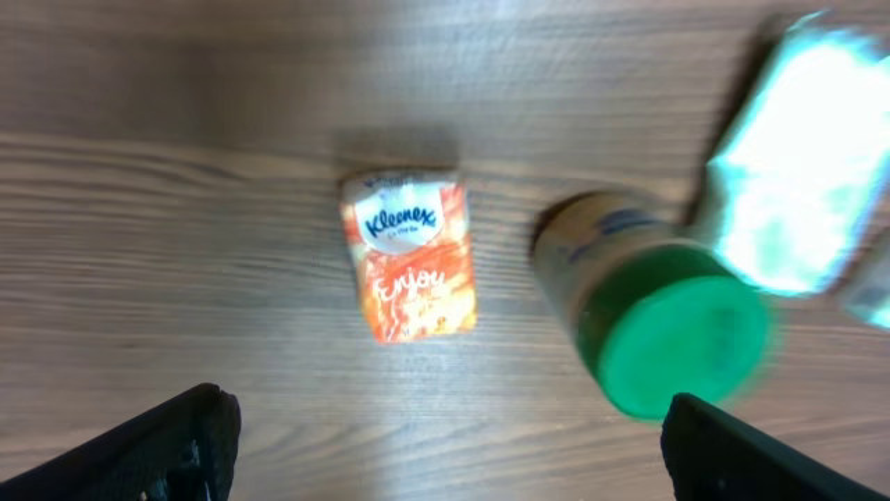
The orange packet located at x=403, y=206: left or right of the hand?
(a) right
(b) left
(b)
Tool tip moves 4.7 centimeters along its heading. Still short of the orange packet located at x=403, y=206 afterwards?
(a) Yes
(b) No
(a)
